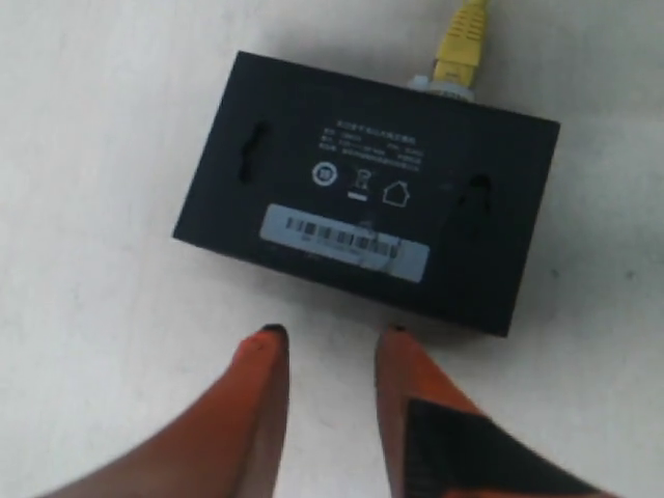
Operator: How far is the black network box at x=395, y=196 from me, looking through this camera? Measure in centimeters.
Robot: 11.9 cm
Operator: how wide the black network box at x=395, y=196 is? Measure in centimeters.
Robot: 5.1 cm
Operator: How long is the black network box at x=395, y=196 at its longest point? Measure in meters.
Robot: 0.080 m
